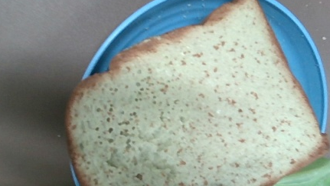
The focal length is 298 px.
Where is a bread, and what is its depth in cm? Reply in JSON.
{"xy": [196, 126], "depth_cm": 18.0}
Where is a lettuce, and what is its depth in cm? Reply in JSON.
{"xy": [314, 180], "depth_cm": 20.2}
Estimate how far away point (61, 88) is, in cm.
19.3
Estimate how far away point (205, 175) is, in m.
0.183
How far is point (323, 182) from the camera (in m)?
0.206
